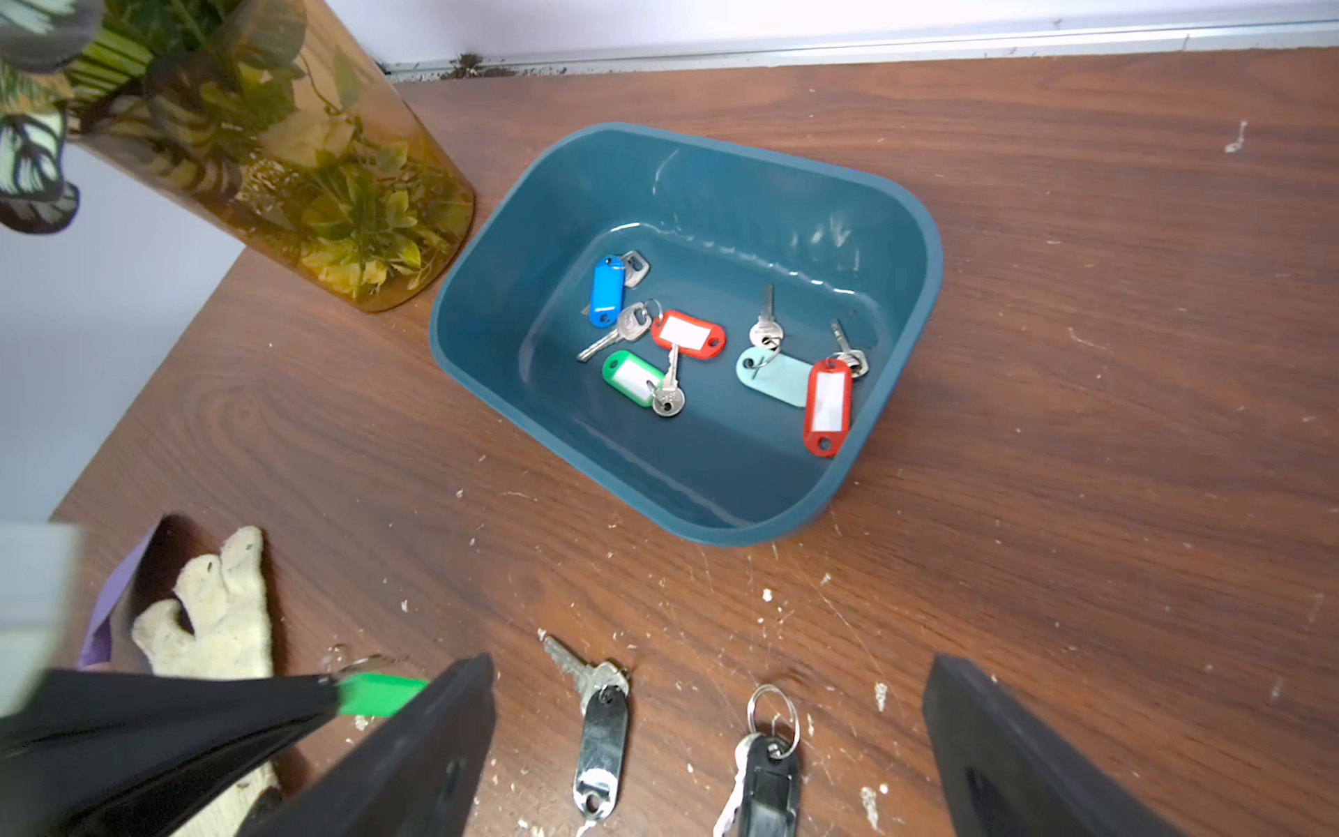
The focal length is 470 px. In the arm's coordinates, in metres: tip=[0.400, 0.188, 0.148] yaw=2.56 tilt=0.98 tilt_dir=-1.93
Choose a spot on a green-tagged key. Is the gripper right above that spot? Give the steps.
Green-tagged key: at (630, 373)
Where the gripper would land: (779, 685)
Offset right in the image ≈ -0.077 m
Offset up in the image ≈ 0.157 m
Image right, in the arm's axes = (cos(yaw), sin(yaw)) = (cos(2.56), sin(2.56)) = (-0.836, 0.549)
Image up, in the arm's axes = (-sin(yaw), cos(yaw)) = (-0.549, -0.836)
Move = offset right * image right + offset up * image up = -0.077 * (-0.836, 0.549) + 0.157 * (-0.549, -0.836) = (-0.022, -0.174) m
Target = tip + move = (0.400, 0.188) + (-0.022, -0.174) = (0.378, 0.014) m
Length of the move = sqrt((-0.022)^2 + (-0.174)^2) = 0.175 m
Lined up (within 0.02 m)? 0.175 >= 0.02, so no
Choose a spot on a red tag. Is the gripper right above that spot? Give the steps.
Red tag: at (830, 376)
Where the gripper would land: (779, 685)
Offset right in the image ≈ 0.039 m
Offset up in the image ≈ 0.132 m
Image right, in the arm's axes = (cos(yaw), sin(yaw)) = (cos(2.56), sin(2.56)) = (-0.836, 0.549)
Image up, in the arm's axes = (-sin(yaw), cos(yaw)) = (-0.549, -0.836)
Move = offset right * image right + offset up * image up = 0.039 * (-0.836, 0.549) + 0.132 * (-0.549, -0.836) = (-0.105, -0.089) m
Target = tip + move = (0.400, 0.188) + (-0.105, -0.089) = (0.295, 0.099) m
Length of the move = sqrt((-0.105)^2 + (-0.089)^2) = 0.138 m
Lined up (within 0.02 m)? 0.138 >= 0.02, so no
